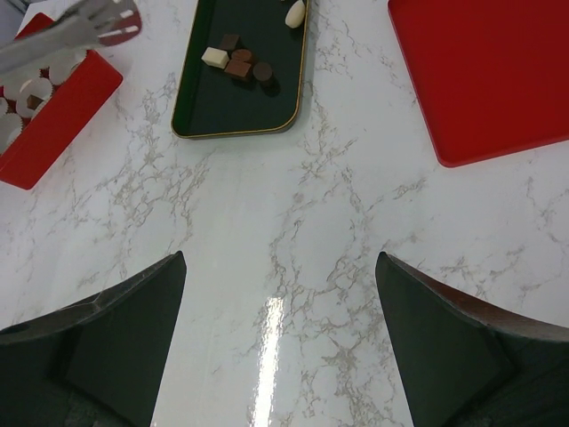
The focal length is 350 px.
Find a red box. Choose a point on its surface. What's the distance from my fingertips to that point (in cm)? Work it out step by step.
Where the fingertips would meet: at (278, 263), depth: about 14.9 cm
Red box: at (76, 101), depth: about 53.3 cm
Forward = object depth - fingertip depth = 53.3 - 14.9 = 38.4 cm
Right of the fingertips: about -31.9 cm
Down from the fingertips: about -19.5 cm
Straight-line distance = sqrt(forward^2 + right^2 + down^2) = sqrt(38.4^2 + (-31.9)^2 + (-19.5)^2) = 53.6 cm
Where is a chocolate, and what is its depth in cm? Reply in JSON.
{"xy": [240, 70], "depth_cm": 46.8}
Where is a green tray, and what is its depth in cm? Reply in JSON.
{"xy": [216, 106], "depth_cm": 48.6}
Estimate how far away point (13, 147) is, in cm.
50.5
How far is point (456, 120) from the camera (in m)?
0.38
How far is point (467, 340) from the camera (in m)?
0.08
